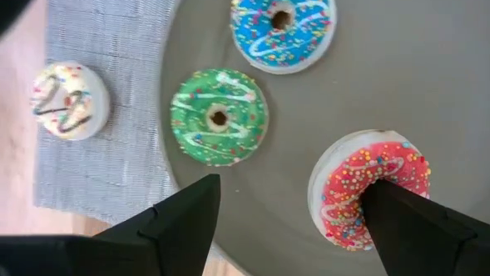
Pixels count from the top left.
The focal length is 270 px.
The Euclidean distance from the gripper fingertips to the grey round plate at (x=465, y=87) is 9 centimeters.
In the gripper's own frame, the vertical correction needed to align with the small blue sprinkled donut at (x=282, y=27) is 6 centimeters up.
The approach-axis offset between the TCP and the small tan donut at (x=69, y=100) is 6 centimeters.
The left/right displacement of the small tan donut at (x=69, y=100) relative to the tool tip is 13 centimeters to the left.
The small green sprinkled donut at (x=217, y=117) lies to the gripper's left.
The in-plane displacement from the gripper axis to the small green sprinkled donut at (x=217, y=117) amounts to 4 centimeters to the left and 2 centimeters up.
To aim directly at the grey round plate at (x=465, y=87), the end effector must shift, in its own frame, up.
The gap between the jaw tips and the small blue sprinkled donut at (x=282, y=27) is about 7 centimeters.
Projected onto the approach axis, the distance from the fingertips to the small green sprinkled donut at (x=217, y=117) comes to 3 centimeters.
